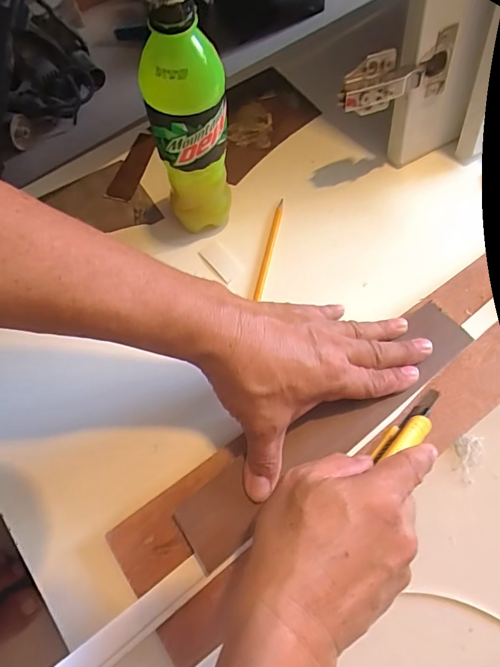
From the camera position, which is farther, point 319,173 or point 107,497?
point 319,173

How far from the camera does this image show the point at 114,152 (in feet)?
1.660

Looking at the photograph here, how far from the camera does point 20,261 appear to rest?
21.3 centimetres

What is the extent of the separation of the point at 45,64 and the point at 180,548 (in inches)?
26.94

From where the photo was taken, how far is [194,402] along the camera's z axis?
39.3 centimetres

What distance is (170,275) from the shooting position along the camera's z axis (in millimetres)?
264

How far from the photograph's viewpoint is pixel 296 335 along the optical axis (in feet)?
0.999

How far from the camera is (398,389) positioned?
34.8cm

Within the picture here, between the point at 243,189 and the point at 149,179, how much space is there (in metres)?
0.106

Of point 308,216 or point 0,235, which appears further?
point 308,216

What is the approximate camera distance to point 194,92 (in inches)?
12.21

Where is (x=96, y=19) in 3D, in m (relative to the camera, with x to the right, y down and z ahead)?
(-0.273, -0.559, 0.782)

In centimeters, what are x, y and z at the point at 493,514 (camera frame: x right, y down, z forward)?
(25.9, 19.3, 47.3)

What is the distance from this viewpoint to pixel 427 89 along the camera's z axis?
16.80 inches

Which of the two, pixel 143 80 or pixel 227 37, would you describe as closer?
pixel 143 80

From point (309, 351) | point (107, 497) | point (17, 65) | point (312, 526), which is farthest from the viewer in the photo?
point (17, 65)

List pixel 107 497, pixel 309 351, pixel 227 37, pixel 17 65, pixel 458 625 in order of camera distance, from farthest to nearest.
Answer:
pixel 227 37 → pixel 17 65 → pixel 458 625 → pixel 107 497 → pixel 309 351

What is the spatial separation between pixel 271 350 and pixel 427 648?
360mm

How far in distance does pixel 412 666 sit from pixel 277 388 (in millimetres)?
341

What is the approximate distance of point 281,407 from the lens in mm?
296

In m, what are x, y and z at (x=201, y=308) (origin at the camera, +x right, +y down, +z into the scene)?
(-0.029, -0.015, 0.265)

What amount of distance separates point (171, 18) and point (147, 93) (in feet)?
0.185

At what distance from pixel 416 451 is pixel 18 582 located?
1.323ft
